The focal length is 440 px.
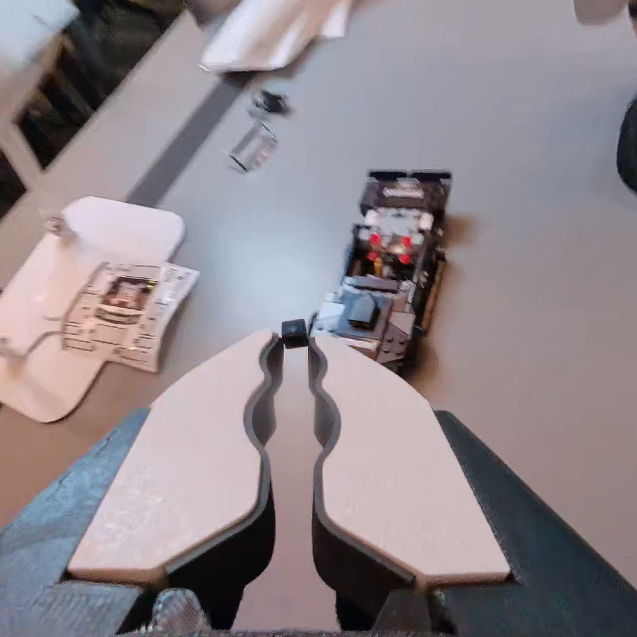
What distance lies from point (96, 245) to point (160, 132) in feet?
0.534

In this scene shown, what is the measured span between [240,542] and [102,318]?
1.170 ft

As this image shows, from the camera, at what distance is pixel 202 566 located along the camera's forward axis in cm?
6.0

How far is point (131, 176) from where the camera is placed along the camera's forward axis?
19.29 inches

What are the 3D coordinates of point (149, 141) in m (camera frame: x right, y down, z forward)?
(-0.194, -0.196, 0.515)

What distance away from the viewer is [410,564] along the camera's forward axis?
61 mm

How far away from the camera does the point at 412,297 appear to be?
0.297 metres

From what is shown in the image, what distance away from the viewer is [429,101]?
16.94 inches

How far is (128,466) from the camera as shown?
75mm

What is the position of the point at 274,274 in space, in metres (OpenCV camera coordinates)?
(-0.037, -0.034, 0.371)

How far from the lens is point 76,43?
22.28 inches

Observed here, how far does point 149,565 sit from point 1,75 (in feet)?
1.058

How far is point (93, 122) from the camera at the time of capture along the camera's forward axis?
566 mm

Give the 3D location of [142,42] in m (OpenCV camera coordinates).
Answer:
(-0.821, -1.256, 2.156)

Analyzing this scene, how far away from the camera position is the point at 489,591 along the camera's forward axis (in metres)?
0.059
